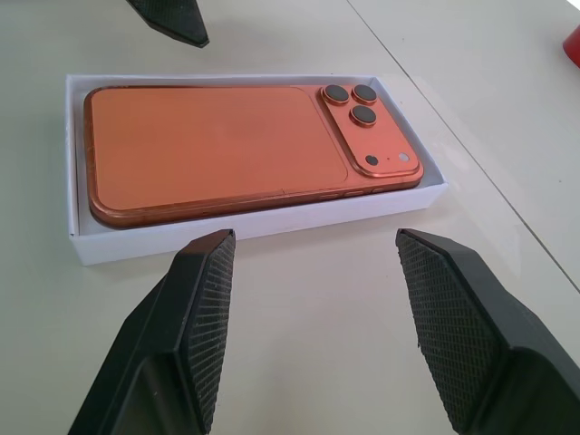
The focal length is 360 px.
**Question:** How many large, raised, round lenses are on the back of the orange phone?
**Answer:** Three lenses

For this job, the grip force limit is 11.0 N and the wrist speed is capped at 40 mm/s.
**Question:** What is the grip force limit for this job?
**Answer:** 11.0 N

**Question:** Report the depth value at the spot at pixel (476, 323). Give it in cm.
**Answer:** The camera is 6.2 cm from the spot at pixel (476, 323).

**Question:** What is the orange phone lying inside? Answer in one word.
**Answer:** Box

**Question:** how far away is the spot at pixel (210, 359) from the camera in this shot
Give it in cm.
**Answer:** The camera is 7.2 cm from the spot at pixel (210, 359).

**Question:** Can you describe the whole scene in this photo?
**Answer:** An orange phone lies face down in a shallow, open white box on a pale surface, with its camera lenses showing. Dark ridged gripper fingers reach in from the bottom, and another dark piece shows at the top. Part of a red object is visible at the right edge, beyond a thin dark line in the surface.

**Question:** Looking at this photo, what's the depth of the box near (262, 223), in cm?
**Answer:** Close to 16.7 cm.

